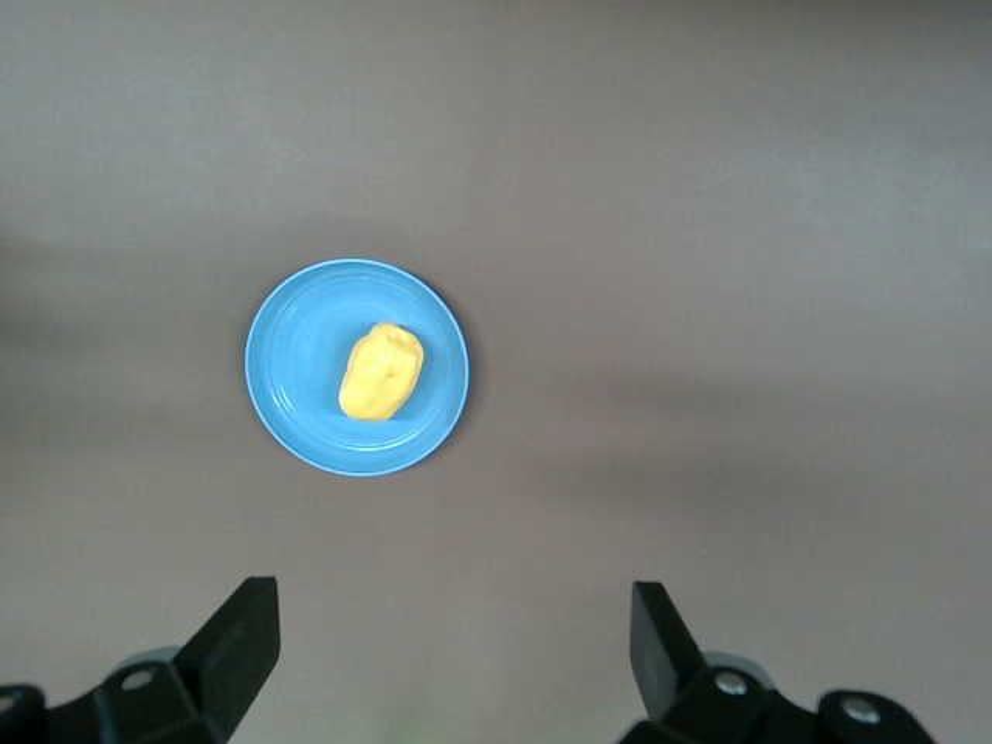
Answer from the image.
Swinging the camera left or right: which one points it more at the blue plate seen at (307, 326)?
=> Left.
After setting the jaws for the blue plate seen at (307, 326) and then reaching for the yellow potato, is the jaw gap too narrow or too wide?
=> Too wide.
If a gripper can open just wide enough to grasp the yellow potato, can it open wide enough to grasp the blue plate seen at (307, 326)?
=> No.
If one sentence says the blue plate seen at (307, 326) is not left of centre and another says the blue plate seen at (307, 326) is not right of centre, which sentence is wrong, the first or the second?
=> The first.
